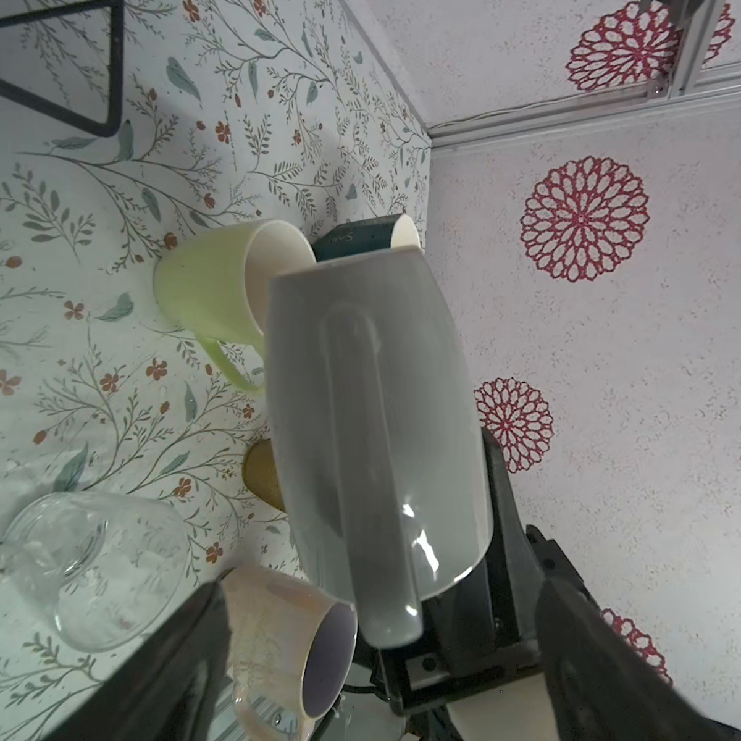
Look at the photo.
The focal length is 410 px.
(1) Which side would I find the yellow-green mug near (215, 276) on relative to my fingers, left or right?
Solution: left
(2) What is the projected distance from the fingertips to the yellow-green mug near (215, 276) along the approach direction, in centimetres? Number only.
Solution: 20.7
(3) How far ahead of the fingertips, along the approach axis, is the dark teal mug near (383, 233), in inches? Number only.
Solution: 14.9
